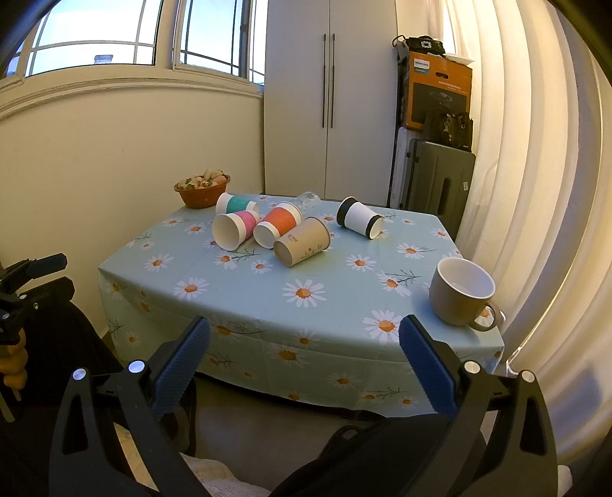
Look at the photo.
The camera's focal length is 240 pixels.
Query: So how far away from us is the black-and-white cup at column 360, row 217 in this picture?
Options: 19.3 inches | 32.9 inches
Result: 19.3 inches
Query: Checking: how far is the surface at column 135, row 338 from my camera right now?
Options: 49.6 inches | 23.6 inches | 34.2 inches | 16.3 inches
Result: 16.3 inches
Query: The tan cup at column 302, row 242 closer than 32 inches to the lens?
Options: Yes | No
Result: Yes
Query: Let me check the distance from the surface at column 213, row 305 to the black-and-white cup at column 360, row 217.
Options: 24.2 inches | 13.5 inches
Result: 13.5 inches
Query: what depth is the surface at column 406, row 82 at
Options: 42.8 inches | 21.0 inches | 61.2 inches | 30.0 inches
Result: 42.8 inches
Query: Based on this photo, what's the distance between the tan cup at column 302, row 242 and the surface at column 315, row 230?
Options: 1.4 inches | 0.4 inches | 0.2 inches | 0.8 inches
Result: 1.4 inches
